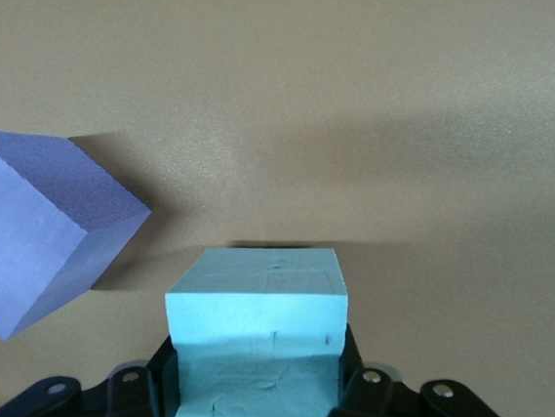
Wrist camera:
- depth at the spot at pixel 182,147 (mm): 196
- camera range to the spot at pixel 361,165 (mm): 189
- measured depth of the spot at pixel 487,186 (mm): 185
